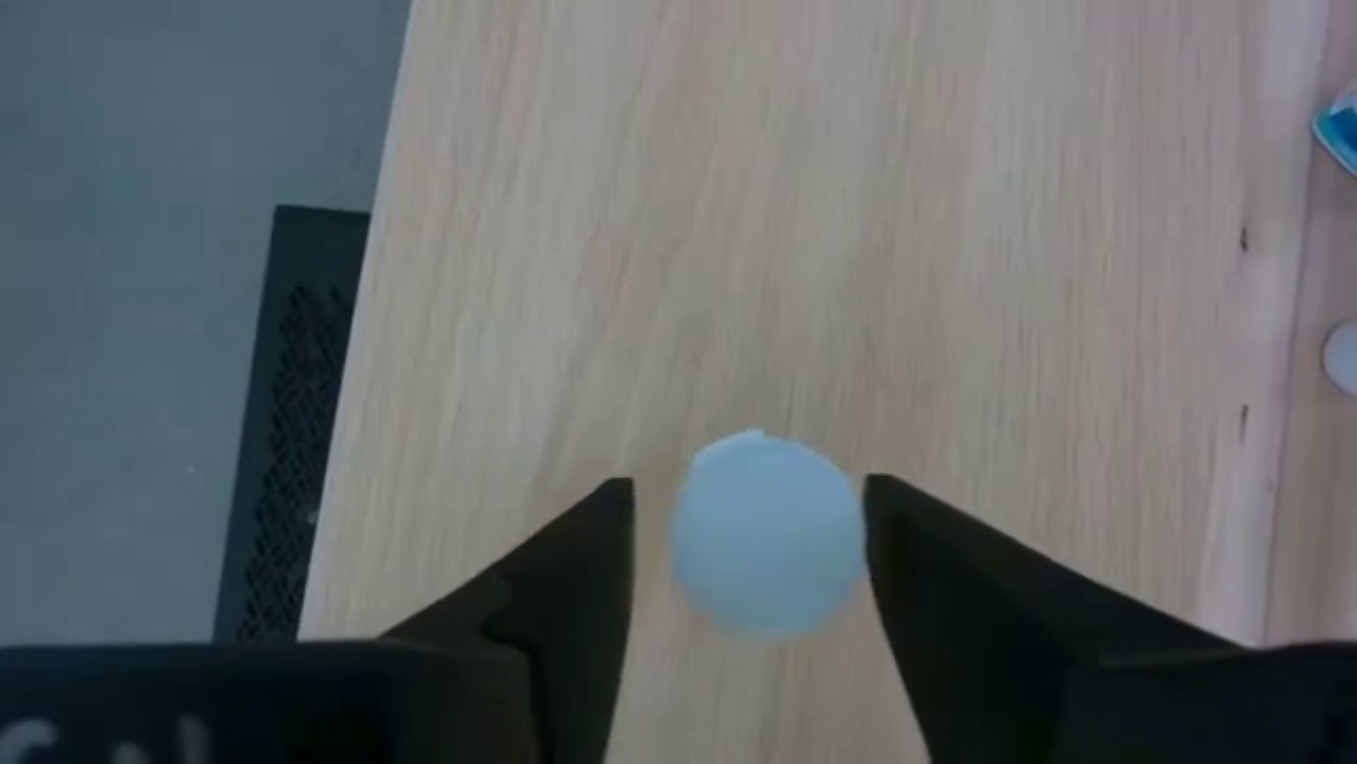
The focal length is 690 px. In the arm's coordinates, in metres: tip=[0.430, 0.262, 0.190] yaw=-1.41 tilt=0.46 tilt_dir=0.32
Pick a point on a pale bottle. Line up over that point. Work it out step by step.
Pale bottle: at (768, 533)
Spot straight below the gripper: (748, 509)
Error right in the image ≈ 0.003 m
Error up in the image ≈ -0.002 m
Image right, in the arm's axes = (cos(yaw), sin(yaw)) = (cos(-1.41), sin(-1.41)) = (0.160, -0.987)
Image up, in the arm's axes = (-sin(yaw), cos(yaw)) = (0.987, 0.160)
Move = error right × image right + error up × image up = 0.003 × (0.160, -0.987) + (-0.002) × (0.987, 0.160) = (-0.001, -0.003) m
Goal = tip + move = (0.430, 0.262) + (-0.001, -0.003) = (0.429, 0.259) m
Length of the move = √((-0.001)² + (-0.003)²) = 0.003 m
Lined up to begin with (within 0.02 m)? 0.003 < 0.02, so yes
